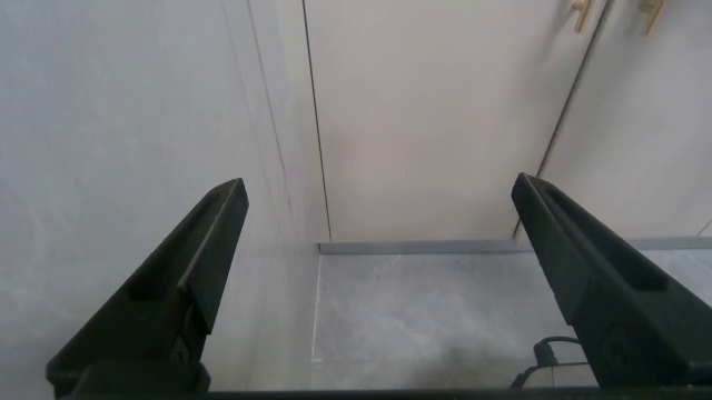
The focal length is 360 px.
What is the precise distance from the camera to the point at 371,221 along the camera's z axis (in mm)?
787

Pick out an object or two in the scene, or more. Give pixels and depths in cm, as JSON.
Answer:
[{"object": "grey floor", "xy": [423, 322], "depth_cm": 77.8}]

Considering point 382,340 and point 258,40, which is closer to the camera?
point 258,40

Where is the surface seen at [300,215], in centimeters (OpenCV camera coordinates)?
(-9.7, 1.7, 64.3)

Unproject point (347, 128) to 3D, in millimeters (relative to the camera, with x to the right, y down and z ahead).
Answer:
(-14, -132, 623)

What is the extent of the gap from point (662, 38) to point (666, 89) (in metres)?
0.096

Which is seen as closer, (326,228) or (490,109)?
(490,109)

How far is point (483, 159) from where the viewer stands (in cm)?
67.5

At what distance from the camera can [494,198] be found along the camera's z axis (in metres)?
0.742

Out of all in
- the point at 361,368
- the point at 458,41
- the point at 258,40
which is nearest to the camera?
the point at 258,40

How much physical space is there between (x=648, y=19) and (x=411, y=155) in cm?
38.6

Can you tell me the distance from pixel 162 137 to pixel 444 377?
2.221 ft

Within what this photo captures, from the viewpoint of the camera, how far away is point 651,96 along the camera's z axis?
58.7 centimetres

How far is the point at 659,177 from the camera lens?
2.322ft

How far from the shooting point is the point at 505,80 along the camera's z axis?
0.570m

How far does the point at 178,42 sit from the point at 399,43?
1.210 ft

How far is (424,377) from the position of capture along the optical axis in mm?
701

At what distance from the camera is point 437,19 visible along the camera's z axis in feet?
1.658
